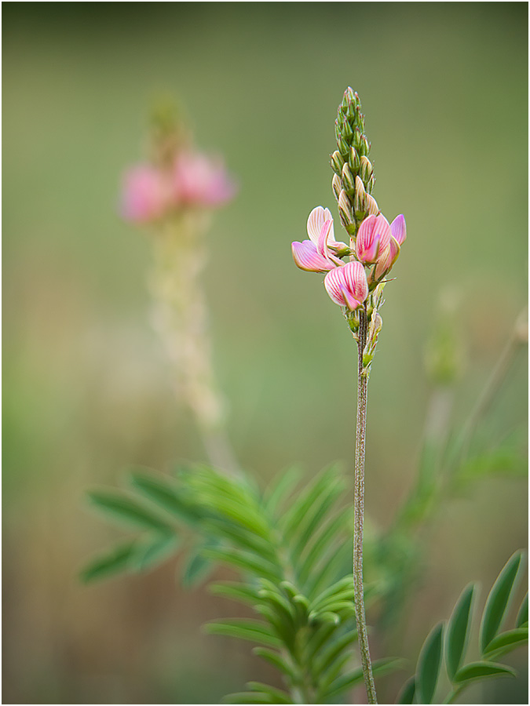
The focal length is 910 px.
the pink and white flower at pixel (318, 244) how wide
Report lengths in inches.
roughly 0.4in
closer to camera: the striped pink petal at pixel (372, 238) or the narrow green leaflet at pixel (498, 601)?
the striped pink petal
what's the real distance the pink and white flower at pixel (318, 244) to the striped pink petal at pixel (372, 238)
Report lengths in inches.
roughly 0.4in
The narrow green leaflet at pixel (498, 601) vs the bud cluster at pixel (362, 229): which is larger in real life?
the bud cluster
